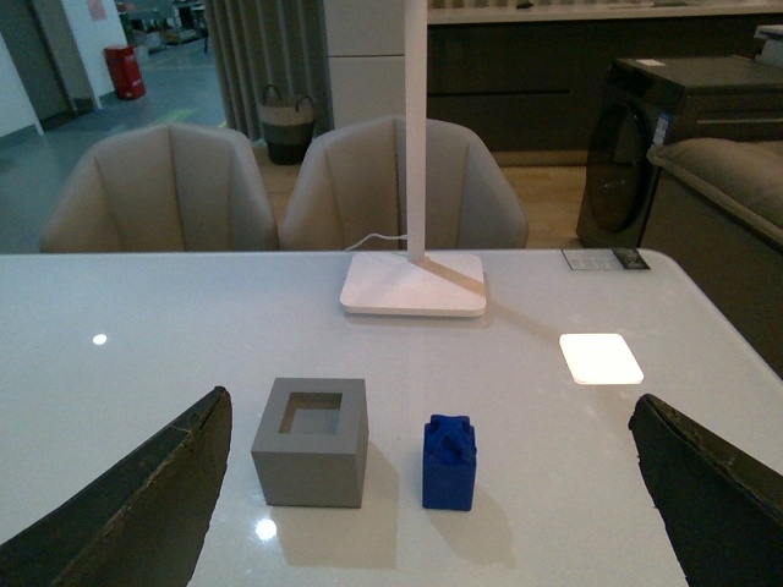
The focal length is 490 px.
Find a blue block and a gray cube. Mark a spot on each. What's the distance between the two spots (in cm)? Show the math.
Blue block: at (449, 462), depth ~ 41.3 cm
Gray cube: at (313, 443), depth ~ 41.4 cm
Offset across the image ~ 11.6 cm
Depth offset = 41.4 - 41.3 = 0.1 cm
Total distance = sqrt(offset across the image**2 + depth offset**2) = sqrt(11.6**2 + 0.1**2) = 11.6 cm
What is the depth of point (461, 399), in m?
0.57
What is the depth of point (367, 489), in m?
0.47
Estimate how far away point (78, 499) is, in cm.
6.8
